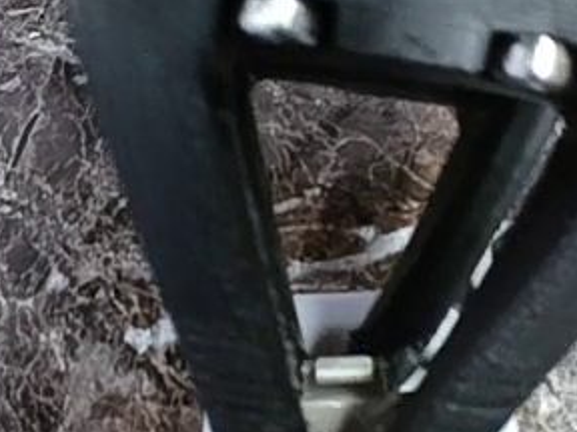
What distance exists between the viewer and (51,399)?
0.449ft

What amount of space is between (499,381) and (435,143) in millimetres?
105

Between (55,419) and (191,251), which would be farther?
(55,419)

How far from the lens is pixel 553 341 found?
0.062m

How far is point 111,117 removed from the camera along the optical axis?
0.175 ft

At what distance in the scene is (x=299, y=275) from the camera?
0.148 meters

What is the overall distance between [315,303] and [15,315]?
68 millimetres

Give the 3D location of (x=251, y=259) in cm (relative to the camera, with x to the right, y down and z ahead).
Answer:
(-0.3, 0.4, 6.0)

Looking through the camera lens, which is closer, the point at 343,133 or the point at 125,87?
the point at 125,87

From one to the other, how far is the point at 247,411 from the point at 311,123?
0.358ft

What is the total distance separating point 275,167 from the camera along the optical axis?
0.161 metres

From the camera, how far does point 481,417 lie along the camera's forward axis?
66 millimetres

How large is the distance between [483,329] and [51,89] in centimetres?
15.0

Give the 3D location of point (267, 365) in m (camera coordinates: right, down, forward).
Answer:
(-0.002, 0.014, 0.065)

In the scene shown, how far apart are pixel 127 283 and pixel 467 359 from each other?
3.96 inches

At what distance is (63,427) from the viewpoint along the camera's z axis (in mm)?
134

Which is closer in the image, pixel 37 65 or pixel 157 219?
pixel 157 219

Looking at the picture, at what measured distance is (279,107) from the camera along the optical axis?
170 millimetres

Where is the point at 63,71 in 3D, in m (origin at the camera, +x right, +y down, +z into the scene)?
(-0.063, -0.040, 0.183)

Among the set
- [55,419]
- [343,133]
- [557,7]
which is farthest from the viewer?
[343,133]

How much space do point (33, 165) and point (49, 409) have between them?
64mm

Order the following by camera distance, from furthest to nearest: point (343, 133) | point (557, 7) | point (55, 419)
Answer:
1. point (343, 133)
2. point (55, 419)
3. point (557, 7)

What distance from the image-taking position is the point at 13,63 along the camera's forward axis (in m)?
0.186
